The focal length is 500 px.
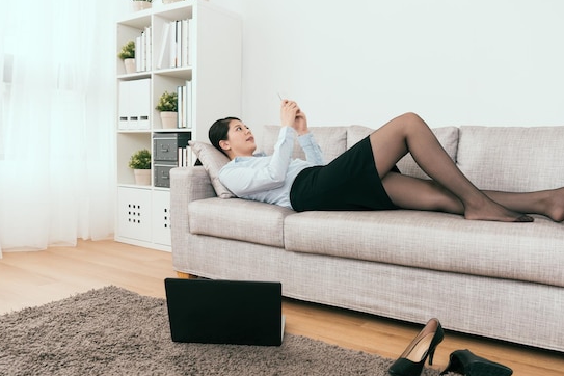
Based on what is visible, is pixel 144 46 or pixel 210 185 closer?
pixel 210 185

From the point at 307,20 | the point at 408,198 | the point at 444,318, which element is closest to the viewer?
the point at 444,318

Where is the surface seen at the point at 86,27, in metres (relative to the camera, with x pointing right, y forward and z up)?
(-1.39, 3.65, 1.14)

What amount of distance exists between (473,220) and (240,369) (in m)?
0.97

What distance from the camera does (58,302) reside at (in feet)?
6.90

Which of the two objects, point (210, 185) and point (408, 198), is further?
point (210, 185)

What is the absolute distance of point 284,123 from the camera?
2.33 m

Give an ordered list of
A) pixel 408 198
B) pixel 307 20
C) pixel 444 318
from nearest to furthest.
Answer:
1. pixel 444 318
2. pixel 408 198
3. pixel 307 20

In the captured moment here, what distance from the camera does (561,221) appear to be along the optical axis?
179cm

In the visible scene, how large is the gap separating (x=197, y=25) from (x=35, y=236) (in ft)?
5.67

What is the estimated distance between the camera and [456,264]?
1698mm

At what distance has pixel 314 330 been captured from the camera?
1.87m

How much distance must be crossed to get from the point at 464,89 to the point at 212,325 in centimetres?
192

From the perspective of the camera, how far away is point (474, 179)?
2.20 meters

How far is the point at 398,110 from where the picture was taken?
9.69ft

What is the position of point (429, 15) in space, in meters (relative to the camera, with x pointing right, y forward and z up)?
(0.83, 2.83, 0.97)

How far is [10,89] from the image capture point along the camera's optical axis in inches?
128

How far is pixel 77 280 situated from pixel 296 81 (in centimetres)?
183

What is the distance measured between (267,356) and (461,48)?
2.02 metres

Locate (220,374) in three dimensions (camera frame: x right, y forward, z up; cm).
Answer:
(-17, 143, -53)

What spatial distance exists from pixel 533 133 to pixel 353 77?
1253 millimetres

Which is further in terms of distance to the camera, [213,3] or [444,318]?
[213,3]

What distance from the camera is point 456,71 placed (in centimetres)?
276
